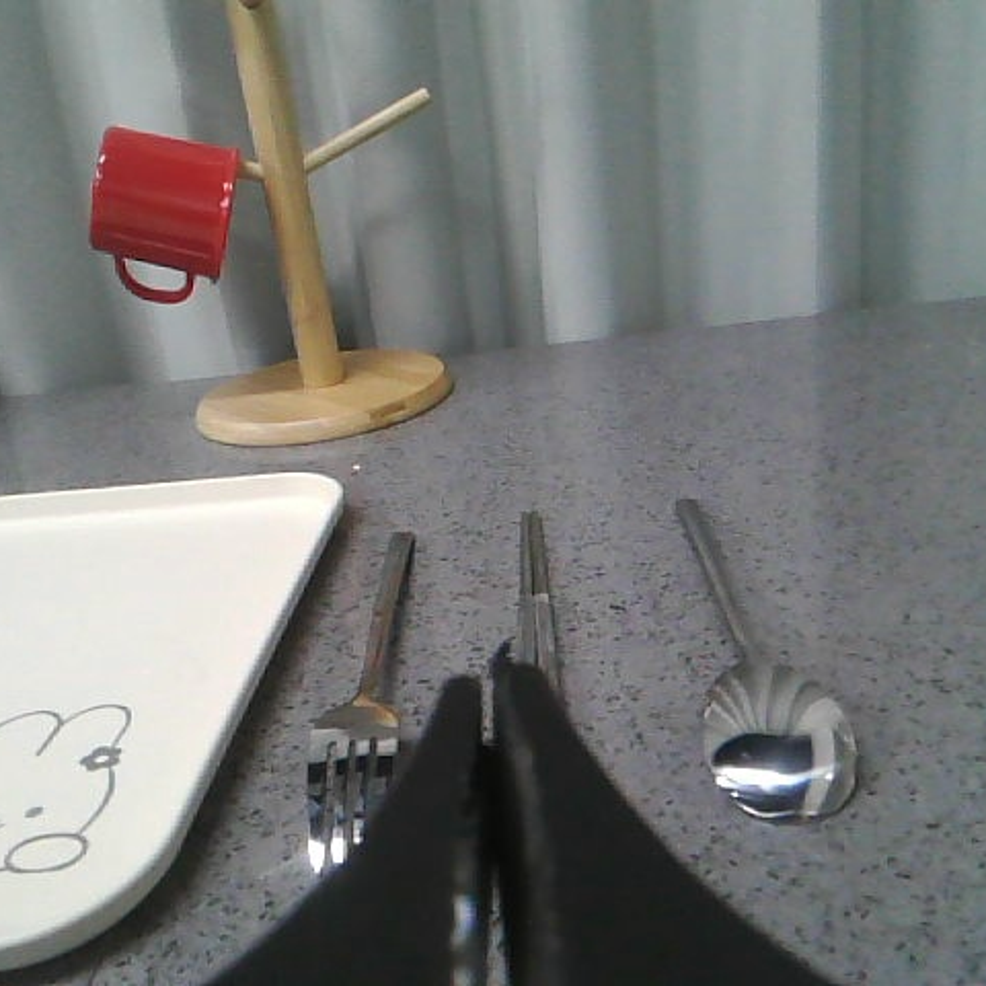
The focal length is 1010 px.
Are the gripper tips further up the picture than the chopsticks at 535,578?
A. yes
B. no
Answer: B
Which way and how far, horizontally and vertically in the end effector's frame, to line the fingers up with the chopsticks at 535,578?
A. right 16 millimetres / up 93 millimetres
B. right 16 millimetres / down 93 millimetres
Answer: B
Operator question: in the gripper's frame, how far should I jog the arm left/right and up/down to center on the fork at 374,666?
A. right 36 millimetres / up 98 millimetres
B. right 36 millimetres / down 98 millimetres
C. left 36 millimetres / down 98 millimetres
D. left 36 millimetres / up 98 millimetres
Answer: C
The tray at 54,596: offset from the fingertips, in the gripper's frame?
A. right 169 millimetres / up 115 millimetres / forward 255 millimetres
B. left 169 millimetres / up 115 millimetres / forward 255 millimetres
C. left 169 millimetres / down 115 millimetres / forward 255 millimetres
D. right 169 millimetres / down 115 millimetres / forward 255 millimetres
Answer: C
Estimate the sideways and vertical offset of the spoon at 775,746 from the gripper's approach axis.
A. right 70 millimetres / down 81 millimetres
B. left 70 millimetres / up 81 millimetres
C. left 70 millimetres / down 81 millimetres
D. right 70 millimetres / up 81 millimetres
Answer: A
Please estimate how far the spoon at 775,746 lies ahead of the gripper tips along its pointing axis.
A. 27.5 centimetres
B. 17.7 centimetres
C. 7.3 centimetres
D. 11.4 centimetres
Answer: D
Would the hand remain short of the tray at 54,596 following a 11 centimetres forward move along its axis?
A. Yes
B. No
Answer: A
